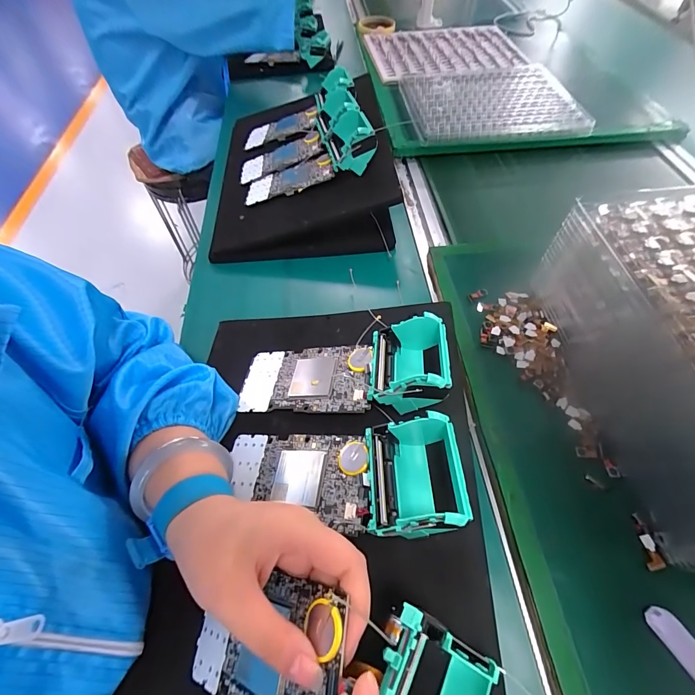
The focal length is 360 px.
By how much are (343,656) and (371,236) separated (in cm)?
42.1

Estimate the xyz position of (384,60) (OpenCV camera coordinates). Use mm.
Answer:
(81, -637, 789)

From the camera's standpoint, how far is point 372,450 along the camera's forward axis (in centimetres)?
24.7

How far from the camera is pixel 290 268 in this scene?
1.552ft

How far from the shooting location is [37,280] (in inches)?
9.83

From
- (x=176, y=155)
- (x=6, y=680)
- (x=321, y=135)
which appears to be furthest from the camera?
(x=176, y=155)

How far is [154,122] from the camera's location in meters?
0.874

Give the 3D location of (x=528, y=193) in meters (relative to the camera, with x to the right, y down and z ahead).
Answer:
(0.288, -0.244, 0.565)

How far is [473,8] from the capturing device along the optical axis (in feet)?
4.469

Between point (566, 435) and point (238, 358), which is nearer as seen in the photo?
point (566, 435)

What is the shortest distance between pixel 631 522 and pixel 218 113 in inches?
45.51

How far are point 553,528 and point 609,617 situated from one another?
0.062 metres

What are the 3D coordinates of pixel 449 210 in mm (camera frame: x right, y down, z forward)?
(161, -218, 563)

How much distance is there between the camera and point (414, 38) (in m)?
0.868

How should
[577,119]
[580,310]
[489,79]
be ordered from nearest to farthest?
[580,310] → [577,119] → [489,79]

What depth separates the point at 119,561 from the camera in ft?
0.730

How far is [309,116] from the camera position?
557 millimetres

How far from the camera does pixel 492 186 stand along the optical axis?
559 millimetres

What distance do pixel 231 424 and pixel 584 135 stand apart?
2.348 feet

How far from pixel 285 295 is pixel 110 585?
34.6cm

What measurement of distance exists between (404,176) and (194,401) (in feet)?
1.600

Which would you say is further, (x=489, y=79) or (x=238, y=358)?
(x=489, y=79)
